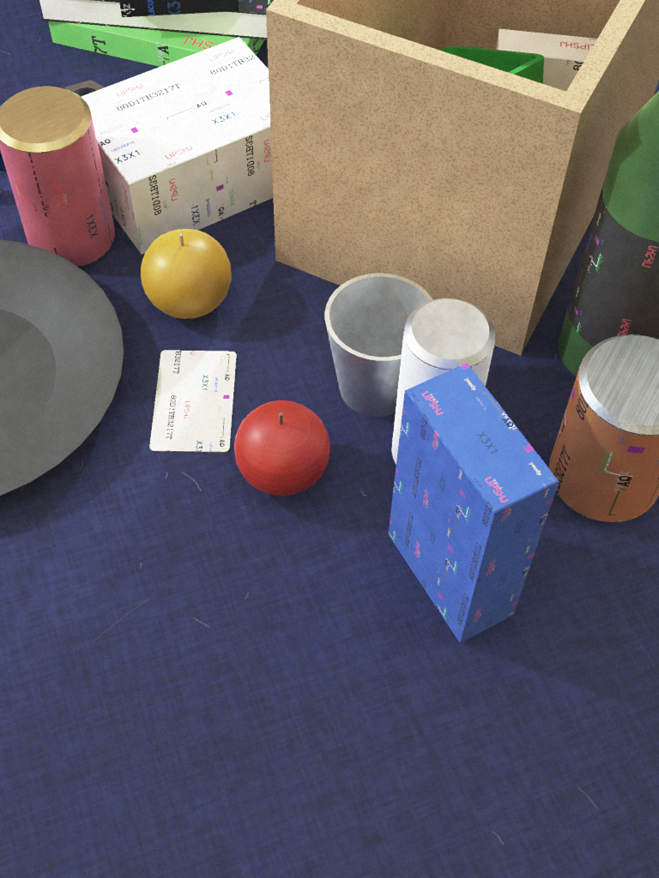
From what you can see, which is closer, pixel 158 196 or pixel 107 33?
pixel 158 196

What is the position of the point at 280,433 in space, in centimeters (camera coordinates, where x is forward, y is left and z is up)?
(71.1, 3.1, 0.3)

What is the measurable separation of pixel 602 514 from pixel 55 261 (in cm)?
42.9

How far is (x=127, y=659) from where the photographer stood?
2.253ft

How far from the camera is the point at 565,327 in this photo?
800mm

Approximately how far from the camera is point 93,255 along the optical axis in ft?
2.801

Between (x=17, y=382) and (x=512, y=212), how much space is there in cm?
35.7

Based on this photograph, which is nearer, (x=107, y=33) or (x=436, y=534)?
(x=436, y=534)

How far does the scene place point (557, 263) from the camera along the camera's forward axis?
80.5 centimetres

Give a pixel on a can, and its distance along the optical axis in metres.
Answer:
(612, 432), 0.663 metres

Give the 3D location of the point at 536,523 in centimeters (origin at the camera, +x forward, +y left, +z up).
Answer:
(60.4, -11.0, -4.5)

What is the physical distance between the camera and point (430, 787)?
0.646 metres

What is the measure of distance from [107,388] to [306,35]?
26.4cm

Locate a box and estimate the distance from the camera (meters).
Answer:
[185,141], 0.833 meters

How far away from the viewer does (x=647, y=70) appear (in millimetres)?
848

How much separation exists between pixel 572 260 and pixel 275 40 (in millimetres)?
299

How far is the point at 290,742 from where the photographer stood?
2.165ft

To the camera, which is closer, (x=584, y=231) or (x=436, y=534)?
(x=436, y=534)

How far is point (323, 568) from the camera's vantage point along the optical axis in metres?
0.723
